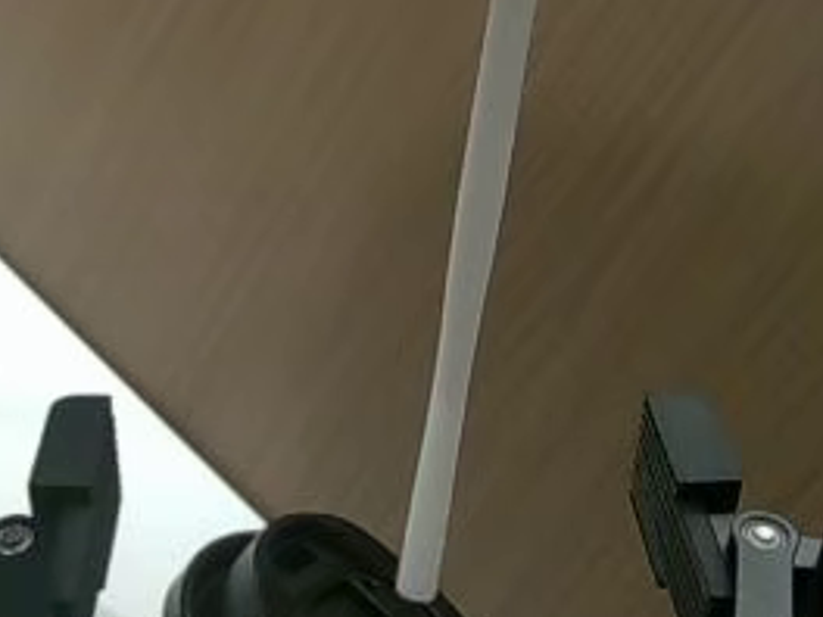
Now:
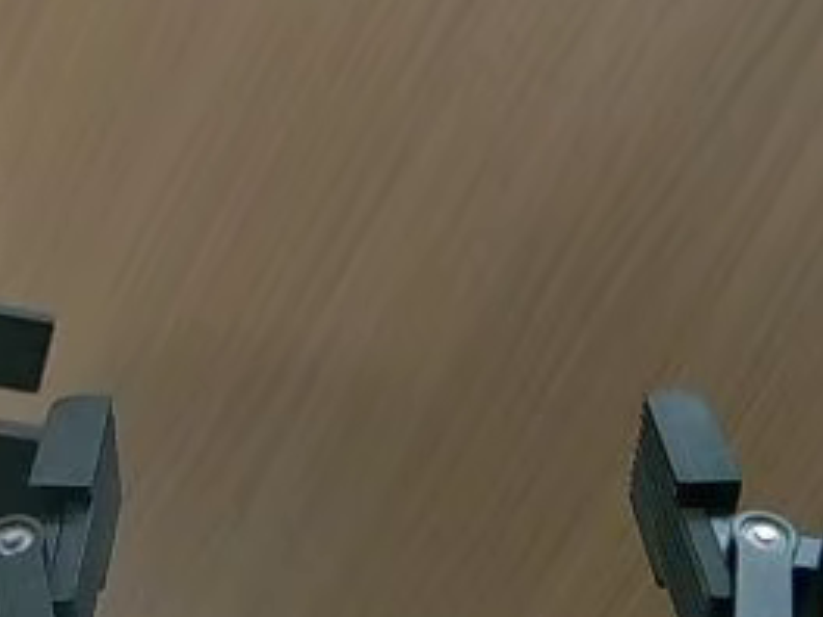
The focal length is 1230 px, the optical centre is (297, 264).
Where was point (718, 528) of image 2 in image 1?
on the gripper
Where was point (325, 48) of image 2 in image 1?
out of view
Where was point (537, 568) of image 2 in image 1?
out of view
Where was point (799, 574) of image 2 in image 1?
on the gripper
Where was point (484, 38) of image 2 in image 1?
out of view
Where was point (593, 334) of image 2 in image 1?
out of view
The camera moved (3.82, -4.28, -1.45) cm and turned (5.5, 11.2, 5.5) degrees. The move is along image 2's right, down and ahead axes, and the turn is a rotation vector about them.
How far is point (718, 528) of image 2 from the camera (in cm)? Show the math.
Match in image 1: it moves with the camera, so can't triangulate
Depth by eye ≈ 15.8 cm
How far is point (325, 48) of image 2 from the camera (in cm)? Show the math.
Match in image 1: out of view, so can't triangulate
Depth by eye ≈ 46.1 cm
